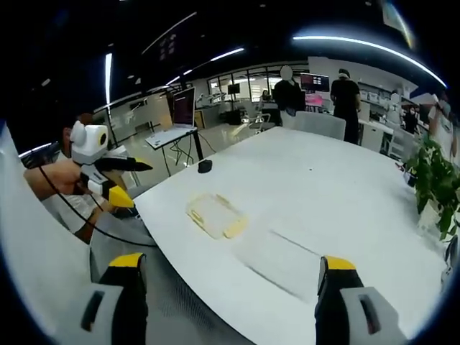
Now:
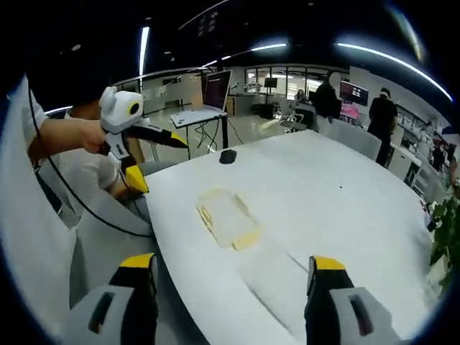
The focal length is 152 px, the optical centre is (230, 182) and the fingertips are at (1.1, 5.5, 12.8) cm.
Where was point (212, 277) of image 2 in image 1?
[212, 264]
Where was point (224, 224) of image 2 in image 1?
[214, 220]
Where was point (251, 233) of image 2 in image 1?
[236, 222]
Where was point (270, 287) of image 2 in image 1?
[264, 260]
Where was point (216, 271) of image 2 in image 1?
[215, 258]
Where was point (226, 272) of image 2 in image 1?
[223, 257]
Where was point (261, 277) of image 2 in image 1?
[254, 254]
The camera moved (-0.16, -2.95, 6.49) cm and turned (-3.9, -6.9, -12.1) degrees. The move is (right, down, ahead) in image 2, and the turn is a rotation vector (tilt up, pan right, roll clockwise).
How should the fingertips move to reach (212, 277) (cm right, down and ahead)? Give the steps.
Match in image 1: (212, 264)
Lens distortion: too large to triangulate
Depth by eye ≈ 24.7 cm
Right of the camera ≈ -3.5 cm
Down from the camera ≈ 18.0 cm
From the fingertips = (right, down, depth) − fingertips = (-3.5, 18.0, 24.7) − (1.1, 5.5, 12.8) = (-4.6, 12.5, 11.9) cm
Between the fingers? no
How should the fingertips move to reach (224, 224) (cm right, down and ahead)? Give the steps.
Match in image 1: (214, 220)
Lens distortion: small
Corrected for the turn = (214, 220) rotated by (3.9, 6.9, 12.1) degrees = (226, 207)
Shift in y = 207 − 224 = -17 px
Pixels from centre = 207 − 182 = 25 px
Depth = (focal length × move down − pixels from centre × move ahead) / shift = (152 × (-2.95) − 25 × 6.49) / (-17) = (-448.4 − 162.25) / (-17) = -610.65 / (-17) = 35.9 cm
Right of the camera ≈ -1.5 cm
Down from the camera ≈ 10.2 cm
From the fingertips = (right, down, depth) − fingertips = (-1.5, 10.2, 35.9) − (1.1, 5.5, 12.8) = (-2.6, 4.7, 23.1) cm
Between the fingers? no
